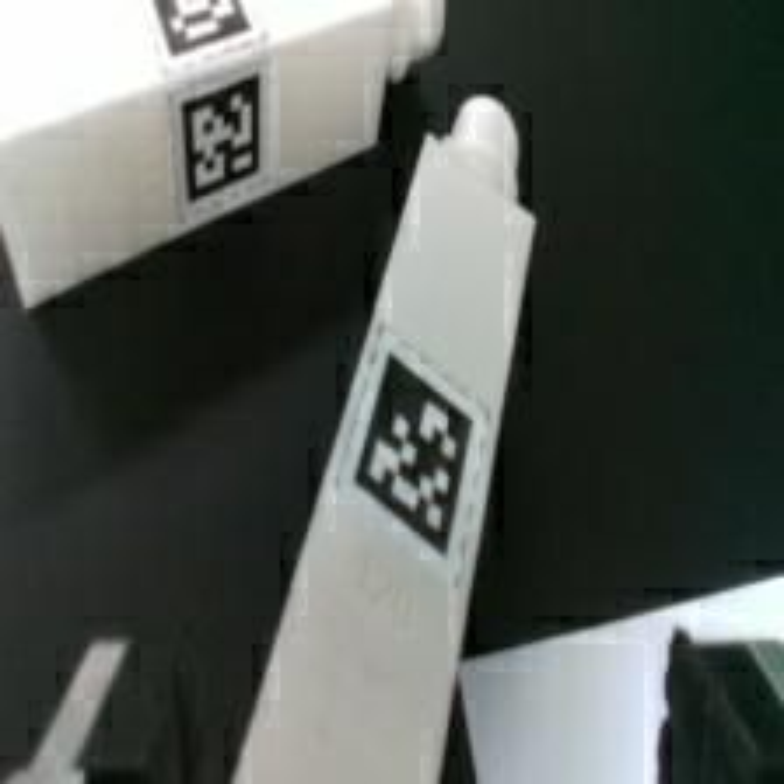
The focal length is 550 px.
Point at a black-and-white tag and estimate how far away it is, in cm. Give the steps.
Location: (222, 141)
Edges: (175, 146), (266, 141)
Apparent size = √((266 - 175)² + (146 - 141)²) = 91 px
Physical size ≈ 2.4 cm
Distance from the camera = focal length × physical size / apparent size = 550 × 2.4 / 91 = 14.5 cm
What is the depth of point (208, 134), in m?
0.142
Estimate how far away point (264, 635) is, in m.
0.124
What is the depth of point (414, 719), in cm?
9.6
